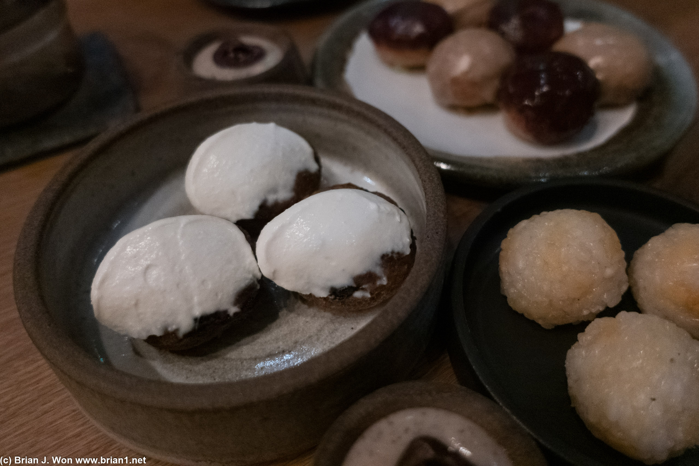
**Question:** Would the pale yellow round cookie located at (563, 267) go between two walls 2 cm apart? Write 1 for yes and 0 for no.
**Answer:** 0

